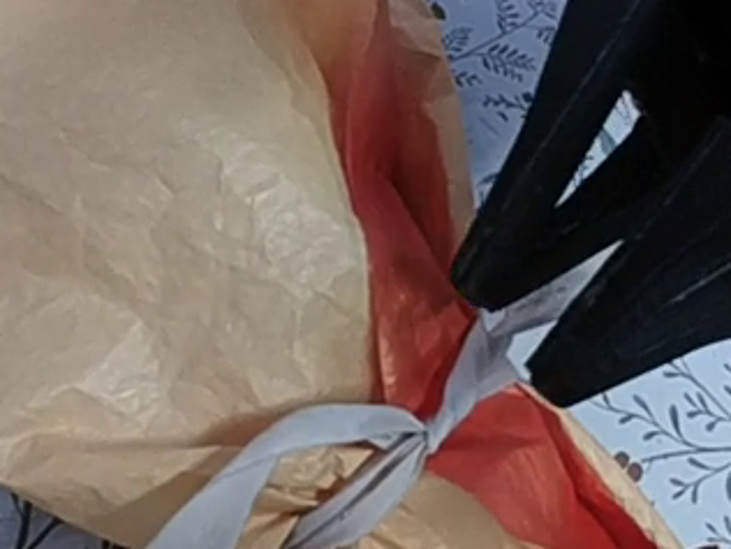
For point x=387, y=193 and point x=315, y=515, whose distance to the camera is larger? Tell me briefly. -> The more distant is point x=387, y=193.
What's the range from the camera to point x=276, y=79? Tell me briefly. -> I'd estimate 7 inches.
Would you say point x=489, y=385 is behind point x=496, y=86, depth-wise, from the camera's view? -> No.
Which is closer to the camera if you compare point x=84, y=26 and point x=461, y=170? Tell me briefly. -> Point x=84, y=26 is closer to the camera.
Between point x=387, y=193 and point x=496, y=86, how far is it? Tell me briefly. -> It comes to 6 inches.
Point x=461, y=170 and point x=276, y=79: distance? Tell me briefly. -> Somewhere around 3 inches.
